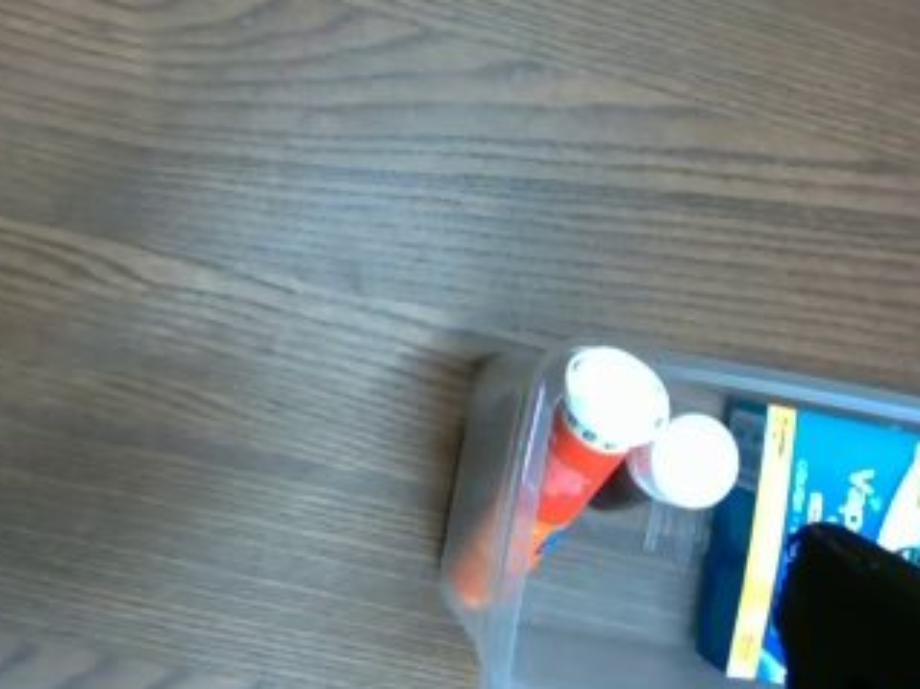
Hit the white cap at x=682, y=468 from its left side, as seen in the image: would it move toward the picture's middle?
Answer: no
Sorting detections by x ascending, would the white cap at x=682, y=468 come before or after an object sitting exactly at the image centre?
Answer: after
